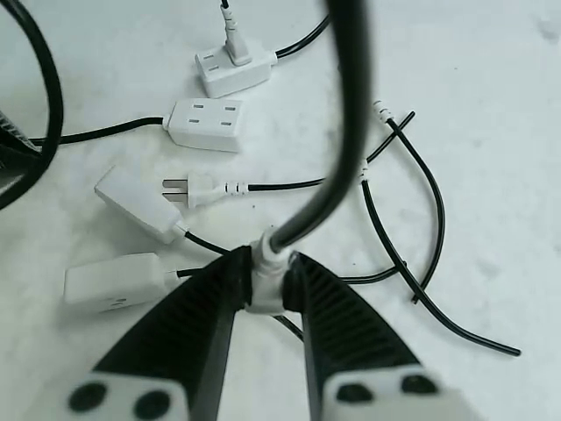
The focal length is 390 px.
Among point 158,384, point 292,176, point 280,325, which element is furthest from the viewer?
point 292,176

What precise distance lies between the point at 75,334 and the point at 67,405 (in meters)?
0.176

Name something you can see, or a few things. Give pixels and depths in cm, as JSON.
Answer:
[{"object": "loose two-prong plug", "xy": [199, 188], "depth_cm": 24.5}, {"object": "white socket block", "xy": [138, 206], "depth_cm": 22.2}]

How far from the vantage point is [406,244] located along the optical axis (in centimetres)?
23.5

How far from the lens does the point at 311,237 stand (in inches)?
9.40

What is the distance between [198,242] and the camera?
0.232 m

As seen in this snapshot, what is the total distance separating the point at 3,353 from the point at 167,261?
102 mm

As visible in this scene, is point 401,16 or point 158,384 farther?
point 401,16

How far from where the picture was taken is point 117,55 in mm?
312

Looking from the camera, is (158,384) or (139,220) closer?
(158,384)

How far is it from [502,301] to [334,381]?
0.177m

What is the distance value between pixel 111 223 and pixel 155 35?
0.538ft

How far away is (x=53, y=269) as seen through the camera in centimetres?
23.9

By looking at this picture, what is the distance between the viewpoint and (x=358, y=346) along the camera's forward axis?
3.58 inches

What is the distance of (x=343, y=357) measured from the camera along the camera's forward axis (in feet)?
0.285

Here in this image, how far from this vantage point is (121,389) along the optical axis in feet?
0.242

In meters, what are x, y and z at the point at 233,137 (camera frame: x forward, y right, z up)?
(0.250, -0.035, 0.047)

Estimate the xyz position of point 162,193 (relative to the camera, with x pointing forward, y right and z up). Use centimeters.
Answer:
(25.7, -8.2, 1.1)
